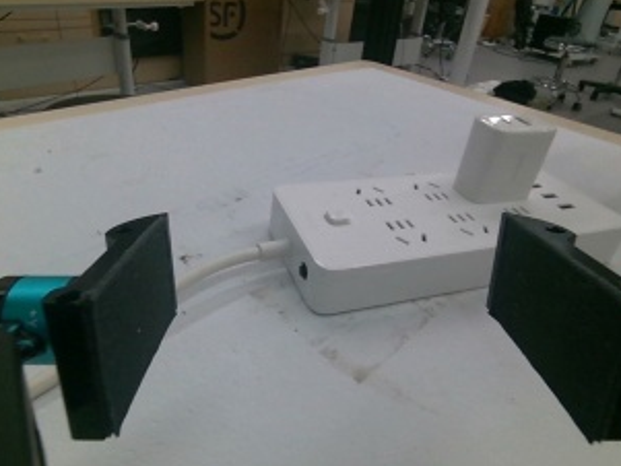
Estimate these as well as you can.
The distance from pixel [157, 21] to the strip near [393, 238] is 258.8 centimetres.
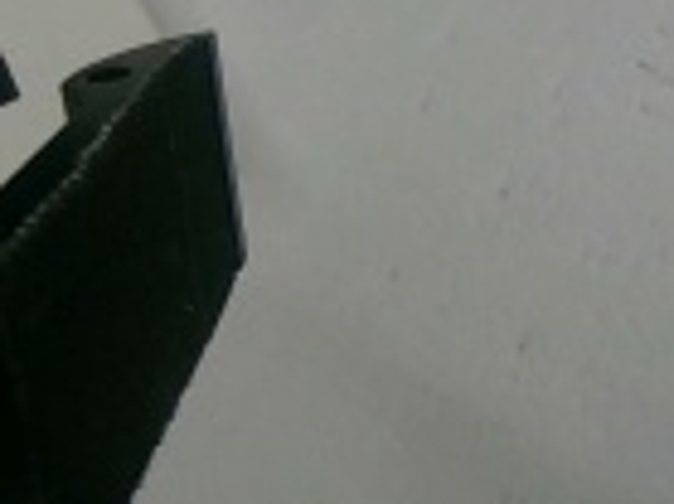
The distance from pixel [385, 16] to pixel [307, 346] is 8.0 centimetres.
